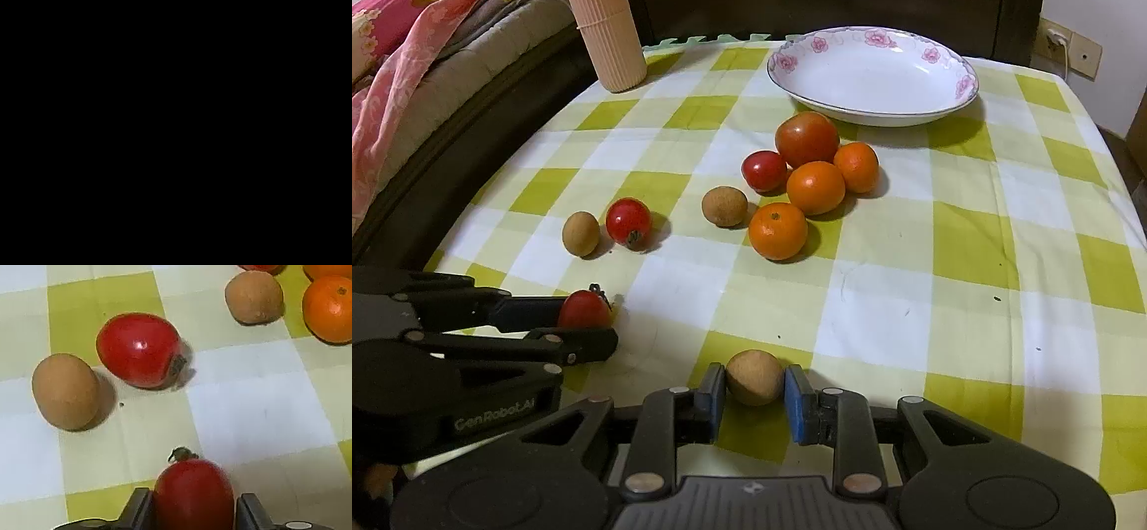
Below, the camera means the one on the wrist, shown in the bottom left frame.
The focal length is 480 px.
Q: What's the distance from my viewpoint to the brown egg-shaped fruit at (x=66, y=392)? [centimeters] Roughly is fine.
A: 17
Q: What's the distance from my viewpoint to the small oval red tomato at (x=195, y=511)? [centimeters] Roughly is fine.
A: 14
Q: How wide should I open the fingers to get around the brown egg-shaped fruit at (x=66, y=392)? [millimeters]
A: 26
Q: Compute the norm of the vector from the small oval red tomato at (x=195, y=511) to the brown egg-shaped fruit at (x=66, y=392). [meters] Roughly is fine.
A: 0.07
